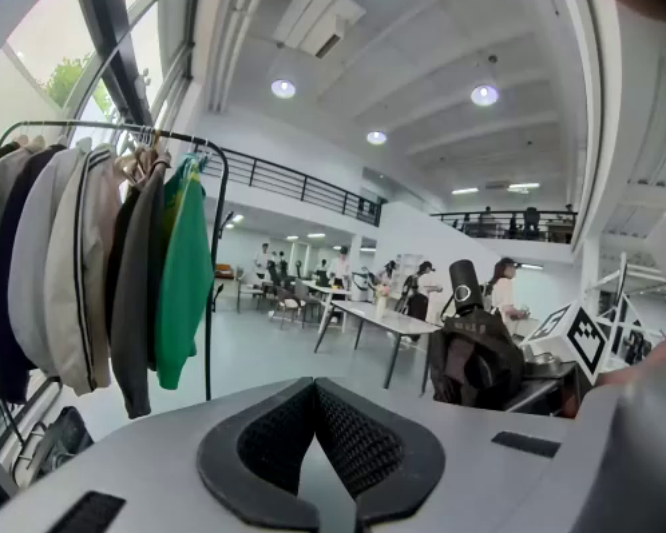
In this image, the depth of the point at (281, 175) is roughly 513.2 cm.
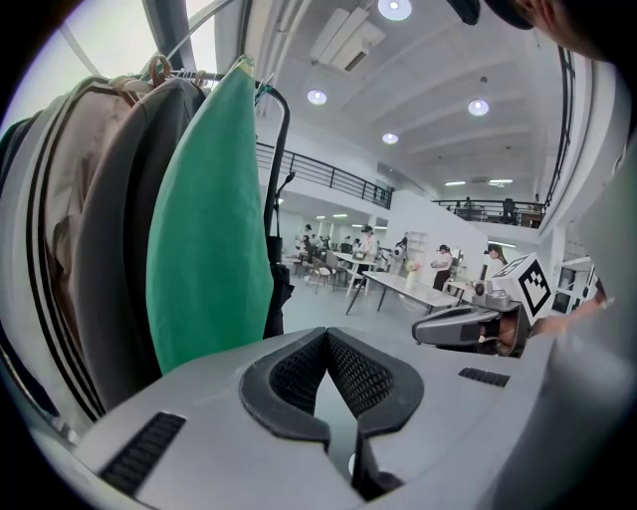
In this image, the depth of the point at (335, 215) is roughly 562.8 cm.
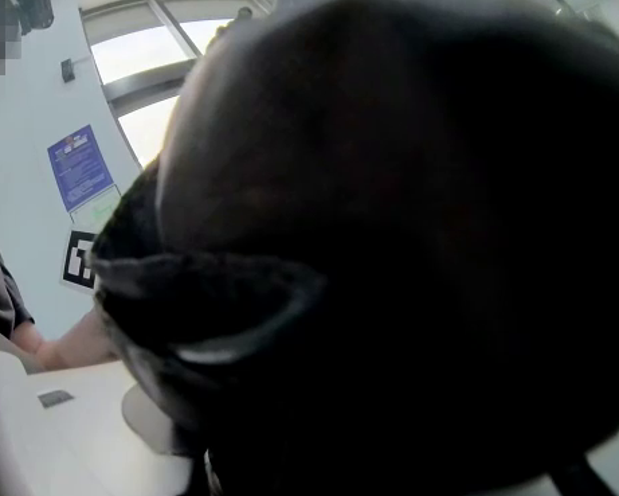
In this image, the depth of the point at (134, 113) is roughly 111.6 cm.
